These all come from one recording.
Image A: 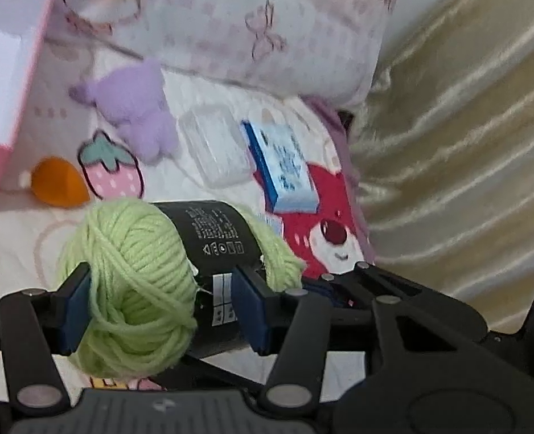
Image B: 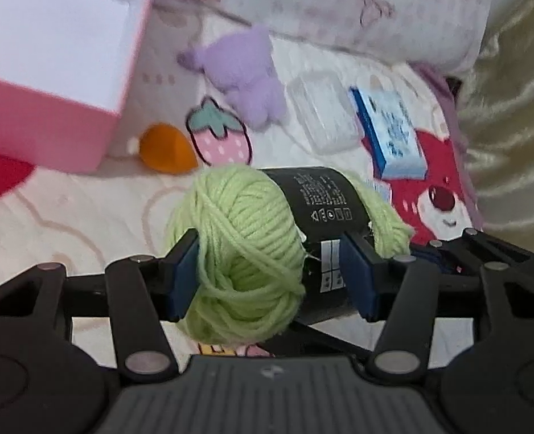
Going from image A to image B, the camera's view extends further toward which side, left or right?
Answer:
left
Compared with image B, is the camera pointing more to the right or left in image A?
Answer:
right
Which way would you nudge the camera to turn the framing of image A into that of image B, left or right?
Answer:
left
